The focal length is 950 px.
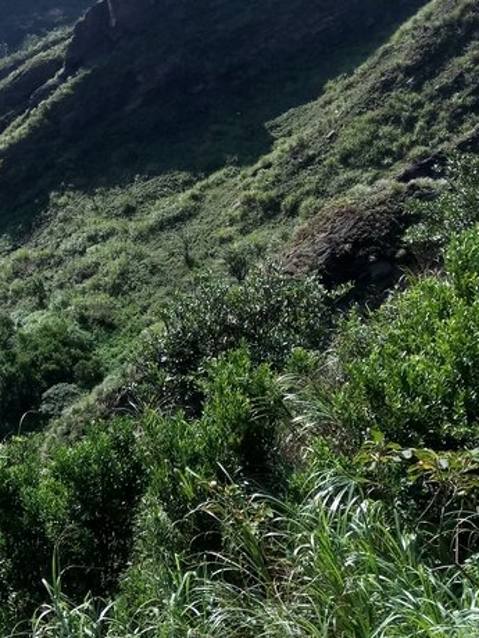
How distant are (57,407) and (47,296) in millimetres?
9684

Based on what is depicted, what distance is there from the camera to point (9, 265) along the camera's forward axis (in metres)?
35.4

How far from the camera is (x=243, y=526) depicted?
14.7 ft

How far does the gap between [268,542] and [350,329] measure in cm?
224

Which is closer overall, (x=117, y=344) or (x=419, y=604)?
(x=419, y=604)

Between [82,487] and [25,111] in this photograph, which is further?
[25,111]

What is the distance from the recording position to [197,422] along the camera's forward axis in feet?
18.8

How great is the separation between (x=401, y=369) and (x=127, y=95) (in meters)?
41.6

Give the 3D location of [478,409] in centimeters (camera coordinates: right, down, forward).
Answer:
(112, 43, 458)

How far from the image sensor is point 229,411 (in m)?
5.27

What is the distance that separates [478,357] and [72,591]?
2.52 m

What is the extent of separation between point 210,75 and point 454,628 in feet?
141

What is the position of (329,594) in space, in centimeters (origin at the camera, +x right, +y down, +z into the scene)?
(34, 105, 359)

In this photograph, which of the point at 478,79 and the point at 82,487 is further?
the point at 478,79

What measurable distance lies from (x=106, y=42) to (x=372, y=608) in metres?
46.8

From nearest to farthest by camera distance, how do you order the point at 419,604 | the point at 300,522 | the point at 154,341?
the point at 419,604
the point at 300,522
the point at 154,341

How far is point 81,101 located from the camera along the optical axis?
146ft

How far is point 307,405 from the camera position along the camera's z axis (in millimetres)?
5697

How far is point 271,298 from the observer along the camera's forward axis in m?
10.1

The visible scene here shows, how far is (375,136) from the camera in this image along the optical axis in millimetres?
32080

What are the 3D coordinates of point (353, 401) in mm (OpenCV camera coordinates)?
(567, 417, 4805)

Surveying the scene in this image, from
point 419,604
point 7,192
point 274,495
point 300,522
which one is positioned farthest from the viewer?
point 7,192

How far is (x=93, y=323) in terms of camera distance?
28473 mm
